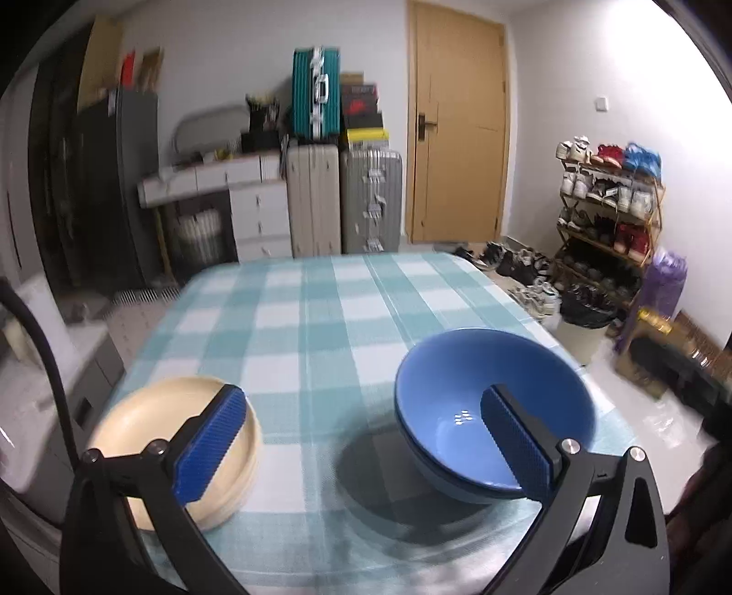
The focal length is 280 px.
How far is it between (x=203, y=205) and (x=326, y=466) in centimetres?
205.4

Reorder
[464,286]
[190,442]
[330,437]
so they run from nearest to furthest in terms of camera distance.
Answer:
[190,442]
[330,437]
[464,286]

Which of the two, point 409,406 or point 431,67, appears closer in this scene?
point 409,406

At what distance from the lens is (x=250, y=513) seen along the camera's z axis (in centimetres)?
17.4

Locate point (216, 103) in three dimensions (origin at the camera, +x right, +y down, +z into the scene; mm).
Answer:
(-1034, -1401, 1395)

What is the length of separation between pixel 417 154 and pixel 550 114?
3.726ft

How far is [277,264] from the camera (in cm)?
63.9

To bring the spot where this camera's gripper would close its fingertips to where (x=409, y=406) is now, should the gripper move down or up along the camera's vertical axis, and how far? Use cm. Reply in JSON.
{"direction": "down", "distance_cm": 4.0}

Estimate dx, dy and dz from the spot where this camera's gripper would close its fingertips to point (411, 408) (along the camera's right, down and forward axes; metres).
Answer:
(0.035, 0.043, 0.066)

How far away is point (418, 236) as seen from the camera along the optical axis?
7.203 ft

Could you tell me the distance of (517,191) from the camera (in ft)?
6.630

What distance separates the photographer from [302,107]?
123.7 centimetres

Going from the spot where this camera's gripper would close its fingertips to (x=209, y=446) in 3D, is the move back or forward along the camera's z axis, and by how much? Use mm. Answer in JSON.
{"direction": "back", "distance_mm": 58}

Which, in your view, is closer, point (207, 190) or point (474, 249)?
point (207, 190)

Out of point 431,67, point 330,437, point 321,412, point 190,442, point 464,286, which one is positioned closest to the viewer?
point 190,442

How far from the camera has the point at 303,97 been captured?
1.206m

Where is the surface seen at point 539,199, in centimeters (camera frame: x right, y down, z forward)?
(136.3, -81.2, 176.8)

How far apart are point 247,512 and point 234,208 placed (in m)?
1.563

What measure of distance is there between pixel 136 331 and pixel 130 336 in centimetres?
5.2

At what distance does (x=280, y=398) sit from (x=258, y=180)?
142.3 cm

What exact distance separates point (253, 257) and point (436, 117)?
165.7cm

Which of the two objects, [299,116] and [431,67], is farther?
[431,67]

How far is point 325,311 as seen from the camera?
0.464m

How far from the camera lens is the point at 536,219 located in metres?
1.849

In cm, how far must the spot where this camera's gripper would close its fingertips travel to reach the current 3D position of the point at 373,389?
19.4

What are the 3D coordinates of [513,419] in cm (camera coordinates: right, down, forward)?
(5.1, 3.9, 8.0)

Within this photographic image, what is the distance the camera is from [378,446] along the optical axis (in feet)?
0.809
